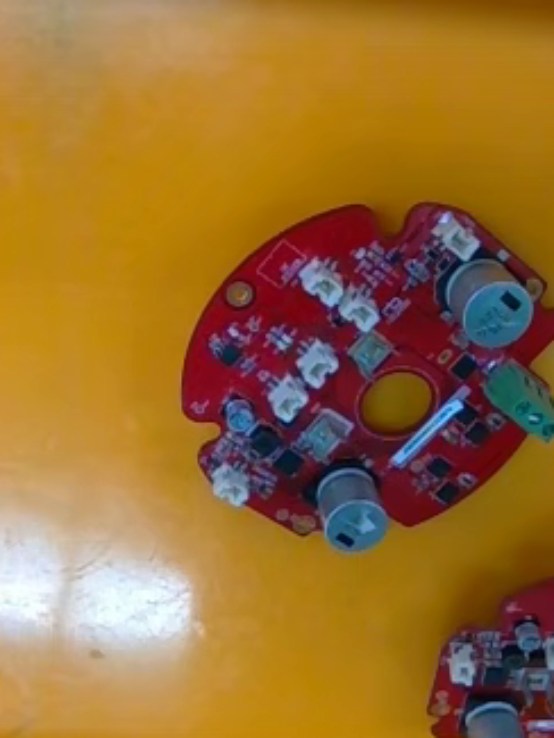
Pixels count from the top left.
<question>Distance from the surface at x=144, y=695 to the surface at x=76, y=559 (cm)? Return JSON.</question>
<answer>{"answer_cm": 5.2}</answer>
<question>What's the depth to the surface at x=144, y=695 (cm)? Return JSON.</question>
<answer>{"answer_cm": 26.8}</answer>
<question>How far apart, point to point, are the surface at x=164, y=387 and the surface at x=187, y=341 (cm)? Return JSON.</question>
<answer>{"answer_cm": 1.4}</answer>
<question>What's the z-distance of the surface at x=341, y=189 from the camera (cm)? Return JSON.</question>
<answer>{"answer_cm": 20.9}</answer>
